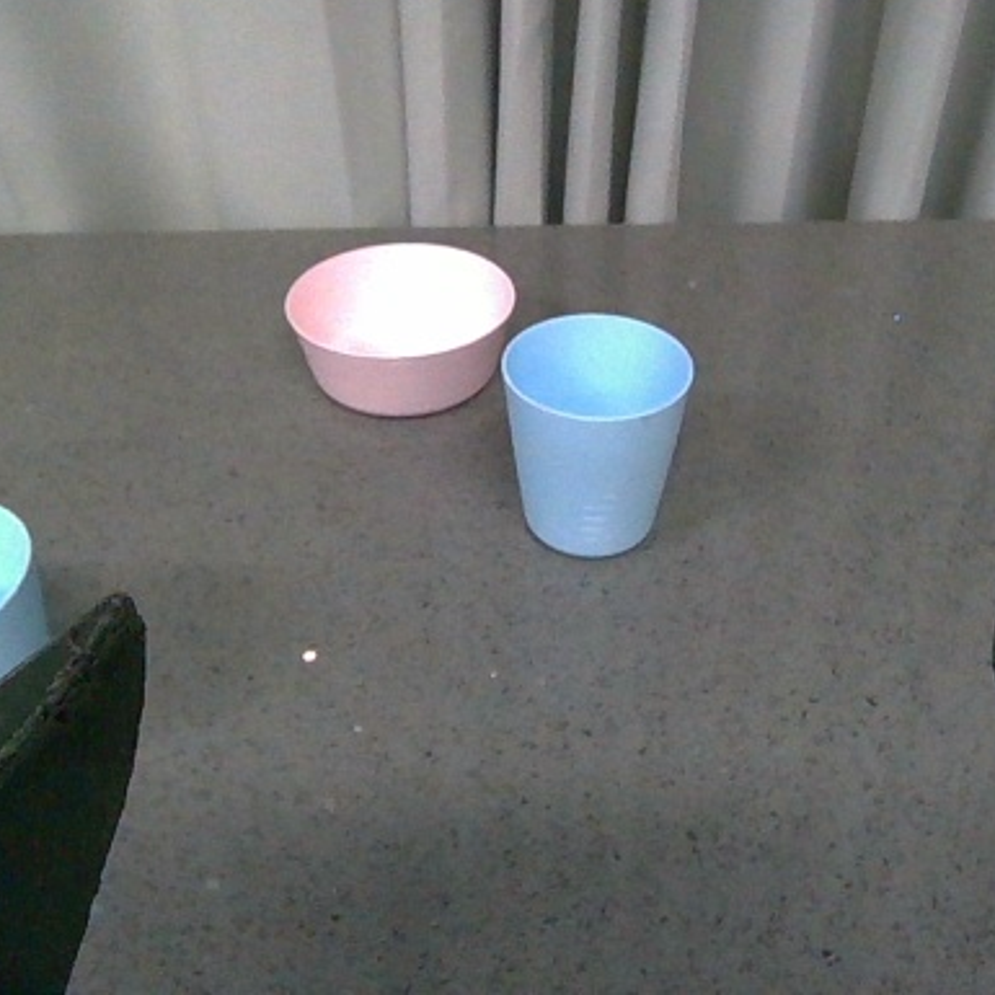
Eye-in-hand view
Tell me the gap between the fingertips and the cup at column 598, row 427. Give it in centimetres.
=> approx 28.9 centimetres
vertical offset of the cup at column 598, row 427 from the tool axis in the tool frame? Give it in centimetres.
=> down by 13.7 centimetres
